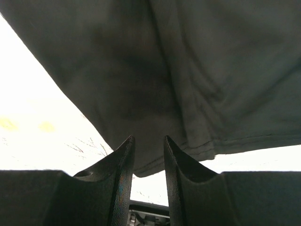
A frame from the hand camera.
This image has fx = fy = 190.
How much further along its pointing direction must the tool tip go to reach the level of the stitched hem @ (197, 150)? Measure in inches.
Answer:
0.5 inches.
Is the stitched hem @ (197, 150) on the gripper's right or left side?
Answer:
Right.
